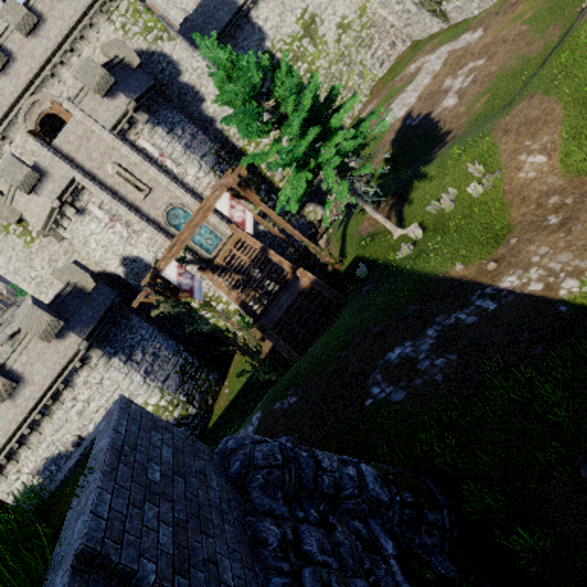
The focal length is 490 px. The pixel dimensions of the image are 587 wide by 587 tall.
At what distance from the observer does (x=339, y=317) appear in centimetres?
1839

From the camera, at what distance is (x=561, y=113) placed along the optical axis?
650 inches

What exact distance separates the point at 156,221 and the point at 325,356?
18179 mm

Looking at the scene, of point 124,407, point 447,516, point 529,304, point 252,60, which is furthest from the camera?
point 252,60

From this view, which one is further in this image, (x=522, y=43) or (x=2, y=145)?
(x=2, y=145)

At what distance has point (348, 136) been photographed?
18204 millimetres

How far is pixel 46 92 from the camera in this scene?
30.2 m

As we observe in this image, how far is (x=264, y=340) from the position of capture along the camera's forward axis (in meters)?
29.5

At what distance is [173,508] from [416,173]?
840 inches

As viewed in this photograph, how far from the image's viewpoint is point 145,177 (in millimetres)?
29373

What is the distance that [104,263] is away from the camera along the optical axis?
31.4m

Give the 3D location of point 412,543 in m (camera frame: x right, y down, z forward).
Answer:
(1.91, 4.02, 8.01)

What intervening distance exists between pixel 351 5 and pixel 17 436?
4134cm

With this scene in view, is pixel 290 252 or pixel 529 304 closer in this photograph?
pixel 529 304

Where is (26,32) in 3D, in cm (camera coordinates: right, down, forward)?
(-1620, -1585, 2890)

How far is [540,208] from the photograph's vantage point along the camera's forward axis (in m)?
15.2

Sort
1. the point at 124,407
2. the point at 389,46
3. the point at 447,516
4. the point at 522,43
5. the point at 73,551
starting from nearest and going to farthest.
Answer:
1. the point at 73,551
2. the point at 124,407
3. the point at 447,516
4. the point at 522,43
5. the point at 389,46

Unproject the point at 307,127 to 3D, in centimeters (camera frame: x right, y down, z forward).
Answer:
(55, -677, 1968)

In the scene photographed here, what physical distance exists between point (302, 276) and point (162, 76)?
1936 centimetres

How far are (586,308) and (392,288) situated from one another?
6506 millimetres

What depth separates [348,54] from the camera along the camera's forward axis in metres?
42.1

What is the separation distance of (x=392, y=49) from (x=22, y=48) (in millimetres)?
29272

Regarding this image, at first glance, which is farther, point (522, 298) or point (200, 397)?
point (200, 397)
